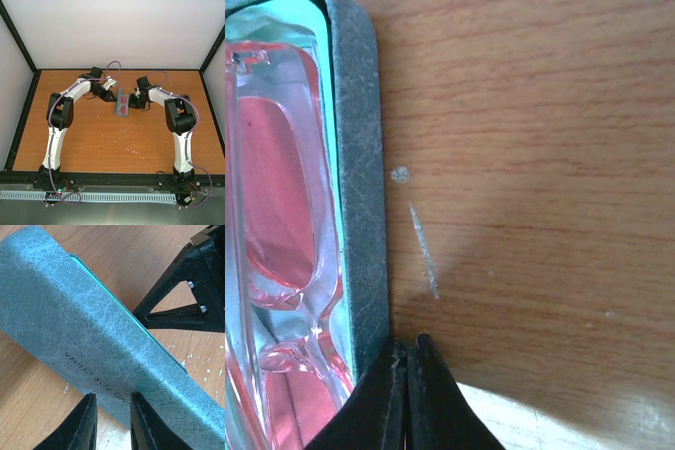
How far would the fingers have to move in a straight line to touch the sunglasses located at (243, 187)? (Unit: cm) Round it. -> My estimate: 6 cm.
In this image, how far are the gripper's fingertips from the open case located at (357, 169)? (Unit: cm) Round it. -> Distance is 5 cm.
